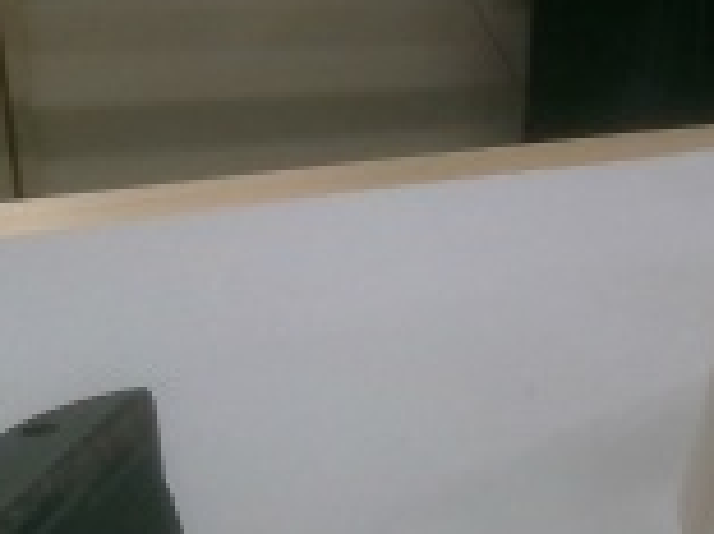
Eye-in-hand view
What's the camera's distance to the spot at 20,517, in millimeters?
Maybe 74 millimeters.
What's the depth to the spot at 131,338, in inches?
It's 13.4 inches away.
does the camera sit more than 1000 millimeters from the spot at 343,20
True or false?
true
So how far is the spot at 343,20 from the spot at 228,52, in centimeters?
Estimated: 20.7 centimeters.
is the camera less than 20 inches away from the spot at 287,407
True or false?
true
